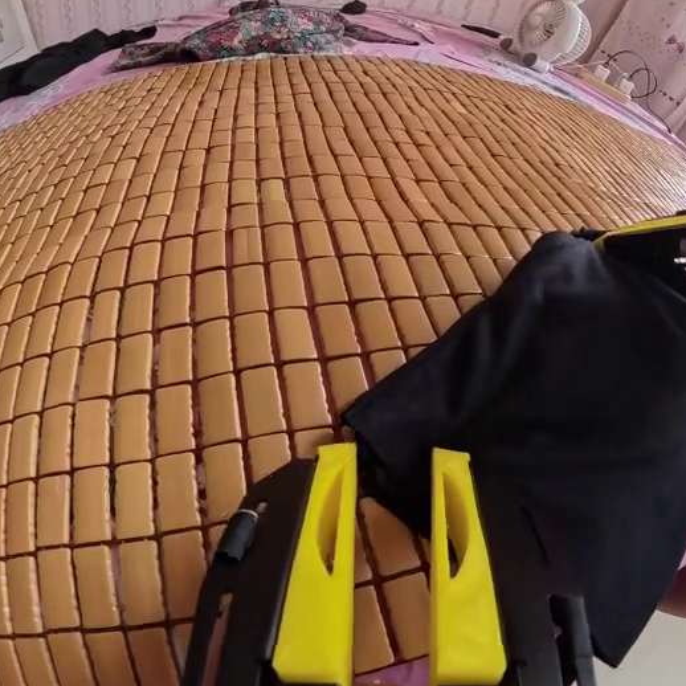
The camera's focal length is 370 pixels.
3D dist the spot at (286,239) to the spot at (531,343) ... 7.0 in
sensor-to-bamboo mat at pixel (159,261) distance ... 9.8 in
